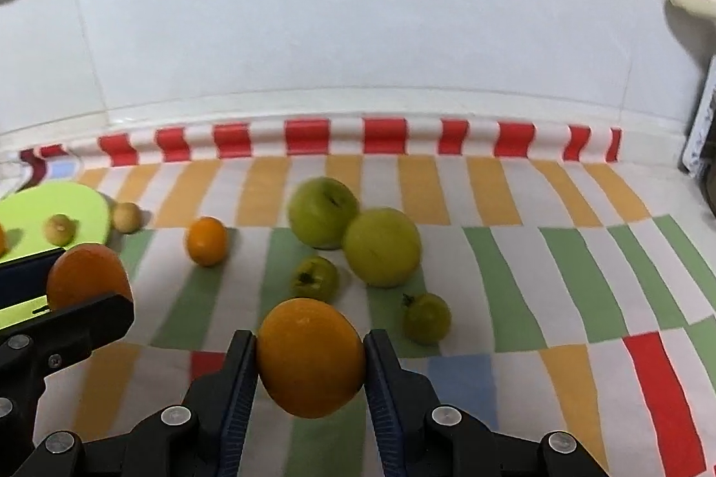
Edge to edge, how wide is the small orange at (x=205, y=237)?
3.1 centimeters.
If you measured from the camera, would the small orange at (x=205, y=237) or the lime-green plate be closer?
The small orange.
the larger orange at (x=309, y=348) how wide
3.1 centimeters.
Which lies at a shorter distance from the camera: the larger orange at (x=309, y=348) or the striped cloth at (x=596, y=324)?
The larger orange.
